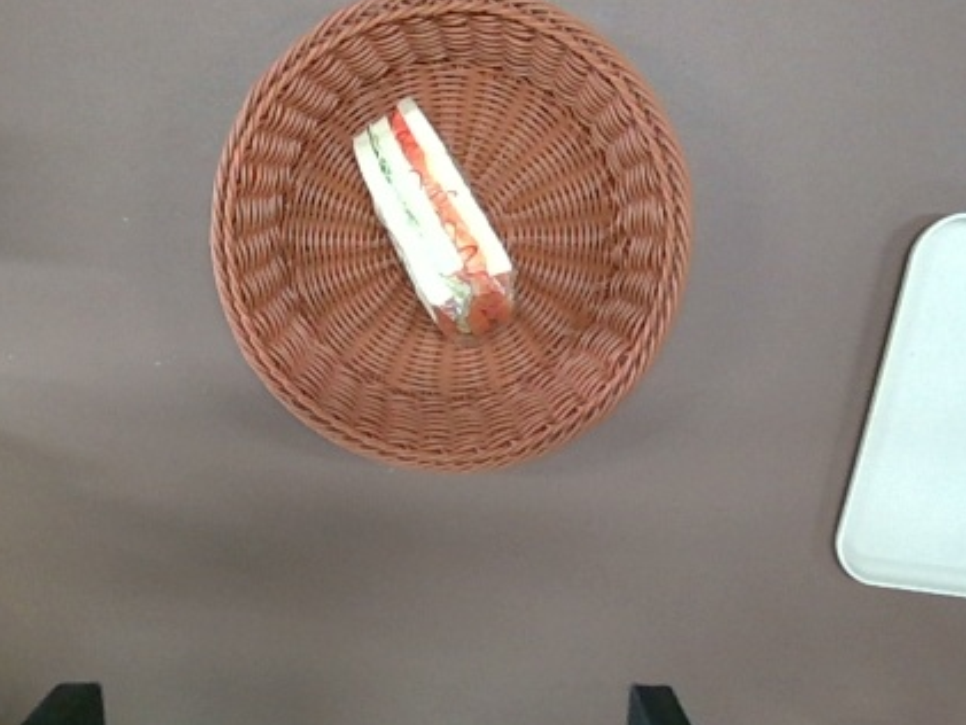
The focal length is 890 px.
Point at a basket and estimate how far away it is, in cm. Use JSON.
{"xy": [317, 264], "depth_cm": 59.2}
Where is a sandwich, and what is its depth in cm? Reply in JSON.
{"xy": [437, 221], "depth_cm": 49.4}
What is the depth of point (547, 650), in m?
0.667
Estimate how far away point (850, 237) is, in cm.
59.3
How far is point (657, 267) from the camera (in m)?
0.553
